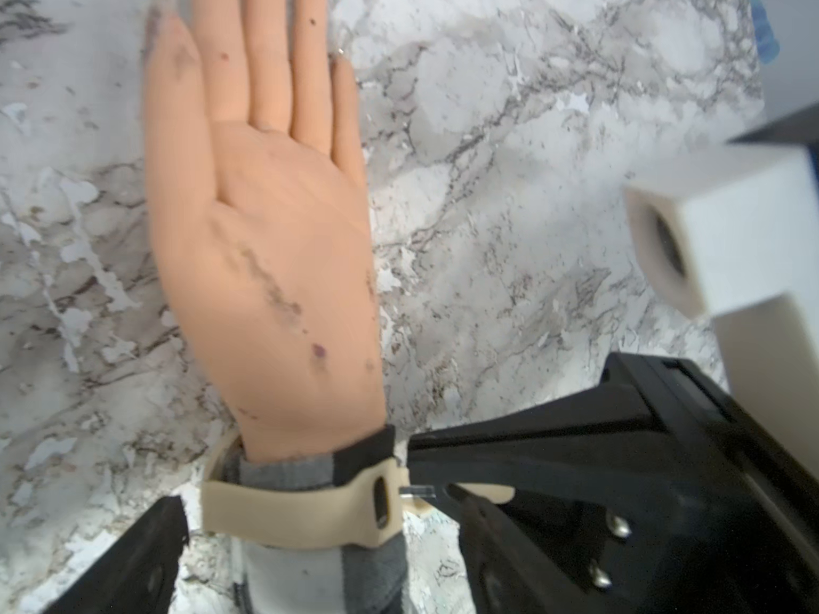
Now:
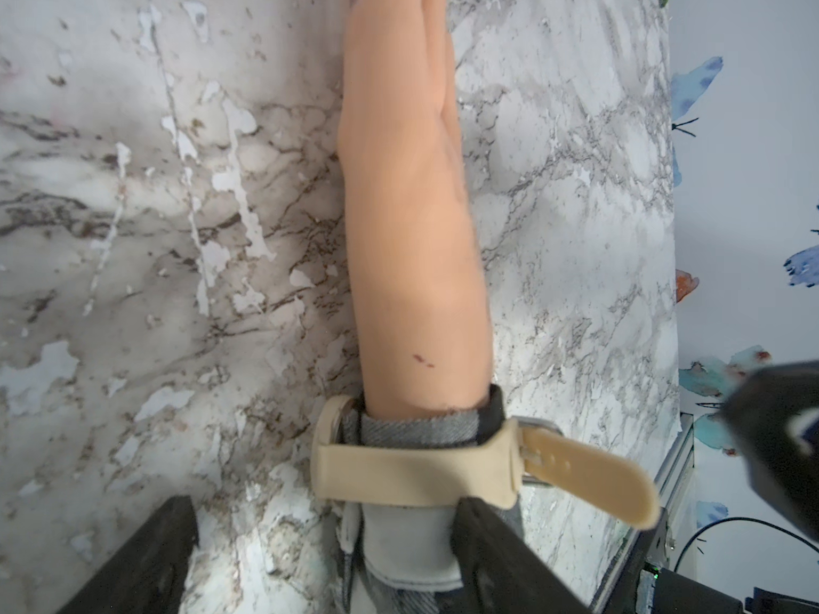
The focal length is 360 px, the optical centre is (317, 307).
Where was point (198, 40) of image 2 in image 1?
[22, 136]
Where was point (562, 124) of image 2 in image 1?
[528, 52]
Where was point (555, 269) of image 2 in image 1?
[537, 226]
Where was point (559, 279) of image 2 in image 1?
[546, 234]
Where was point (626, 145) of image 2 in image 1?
[653, 40]
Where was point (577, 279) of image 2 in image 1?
[577, 228]
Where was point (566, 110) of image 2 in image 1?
[533, 33]
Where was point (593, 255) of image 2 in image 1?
[605, 193]
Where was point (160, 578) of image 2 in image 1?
on the gripper
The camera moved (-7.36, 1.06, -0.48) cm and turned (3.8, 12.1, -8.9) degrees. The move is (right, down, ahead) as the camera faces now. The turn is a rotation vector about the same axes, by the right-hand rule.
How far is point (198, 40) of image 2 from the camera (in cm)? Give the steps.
Same point in image 1: (22, 136)
Lens distortion: small, but non-square pixels can throw off triangulation
Depth by eye ≈ 10.0 cm
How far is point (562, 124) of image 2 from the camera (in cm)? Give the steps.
Same point in image 1: (528, 52)
Lens distortion: small, but non-square pixels can throw off triangulation
Depth by eye ≈ 24.6 cm
